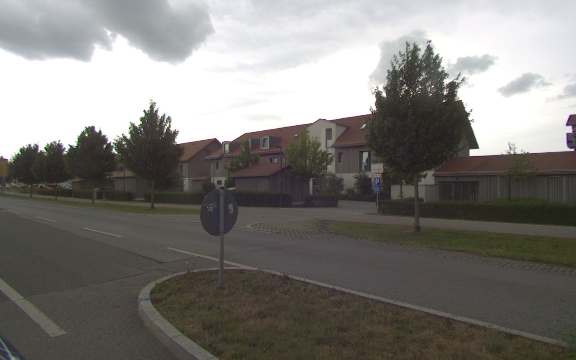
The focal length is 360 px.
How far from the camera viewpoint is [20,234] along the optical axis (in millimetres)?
10591

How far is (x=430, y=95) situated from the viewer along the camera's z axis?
1112cm

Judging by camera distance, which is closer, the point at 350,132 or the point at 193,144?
the point at 350,132

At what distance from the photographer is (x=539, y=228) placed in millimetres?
13009

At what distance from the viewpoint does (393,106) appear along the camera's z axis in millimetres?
11419

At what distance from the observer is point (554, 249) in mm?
9587

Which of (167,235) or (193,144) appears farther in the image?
(193,144)

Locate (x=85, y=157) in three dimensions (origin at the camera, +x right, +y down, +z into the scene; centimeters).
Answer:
(-1869, -206, 3289)

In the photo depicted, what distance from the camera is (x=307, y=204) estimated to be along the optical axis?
25880 mm

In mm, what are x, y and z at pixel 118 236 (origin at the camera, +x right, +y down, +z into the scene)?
(-4813, 1567, 10107)

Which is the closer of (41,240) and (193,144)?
(41,240)

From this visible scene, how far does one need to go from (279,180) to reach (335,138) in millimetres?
14428

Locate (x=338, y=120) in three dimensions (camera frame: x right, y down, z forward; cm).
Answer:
(667, -760, 4672)

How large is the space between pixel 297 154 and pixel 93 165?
18916 mm

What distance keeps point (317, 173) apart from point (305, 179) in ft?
3.85

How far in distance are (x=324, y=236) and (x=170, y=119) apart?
727 inches

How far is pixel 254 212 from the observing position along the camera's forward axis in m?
22.6

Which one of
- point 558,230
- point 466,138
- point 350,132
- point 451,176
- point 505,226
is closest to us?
point 466,138

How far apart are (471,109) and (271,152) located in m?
37.3

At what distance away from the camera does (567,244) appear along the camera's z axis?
10000 mm

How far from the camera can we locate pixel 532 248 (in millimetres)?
9723

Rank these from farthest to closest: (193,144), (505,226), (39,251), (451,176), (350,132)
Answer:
(193,144), (350,132), (451,176), (505,226), (39,251)

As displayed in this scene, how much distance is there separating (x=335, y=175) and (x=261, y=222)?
83.6 ft
